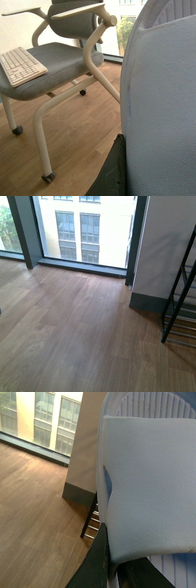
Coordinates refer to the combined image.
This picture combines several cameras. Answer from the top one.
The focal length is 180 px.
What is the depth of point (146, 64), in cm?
7.9
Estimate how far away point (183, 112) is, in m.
0.065
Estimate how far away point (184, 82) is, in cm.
6.6
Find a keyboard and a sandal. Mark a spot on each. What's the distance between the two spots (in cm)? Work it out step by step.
Keyboard: pixel (21, 66), depth ≈ 67.7 cm
Sandal: pixel (191, 108), depth ≈ 6.3 cm
Offset in the image plane ≈ 39.1 cm
Depth offset = 67.7 - 6.3 = 61.4 cm
Total distance = sqrt(offset in the image plane^2 + depth offset^2) = sqrt(39.1^2 + 61.4^2) = 72.8 cm
